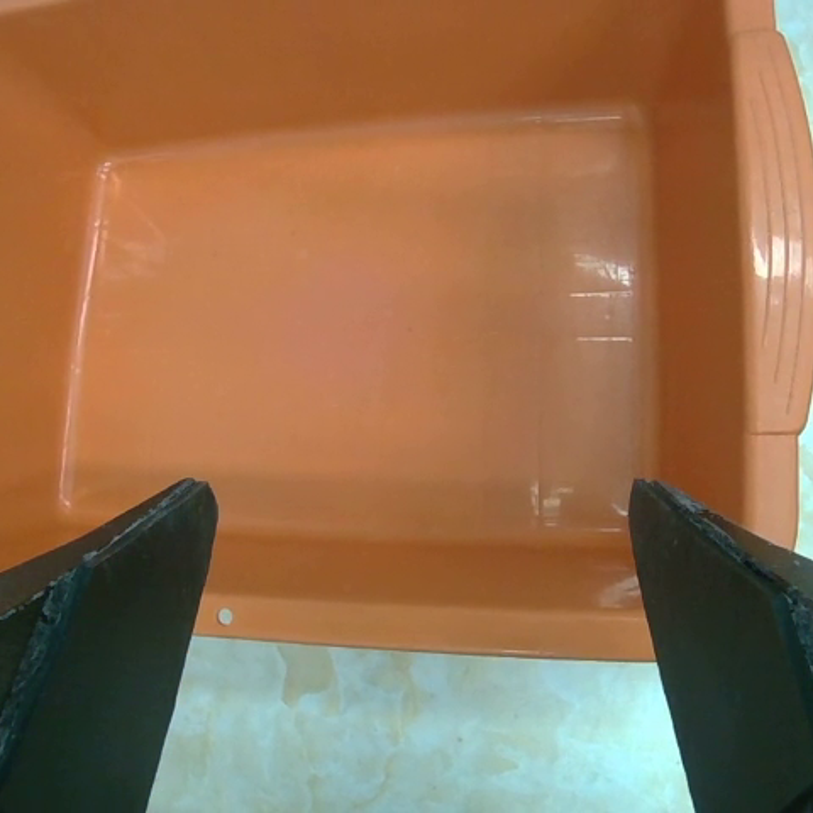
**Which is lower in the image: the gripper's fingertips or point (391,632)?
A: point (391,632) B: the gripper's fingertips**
A

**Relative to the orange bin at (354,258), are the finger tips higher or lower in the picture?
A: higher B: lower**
B

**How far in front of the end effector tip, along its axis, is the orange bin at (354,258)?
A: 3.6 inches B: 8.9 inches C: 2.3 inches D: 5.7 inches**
B

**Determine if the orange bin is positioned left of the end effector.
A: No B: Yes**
B

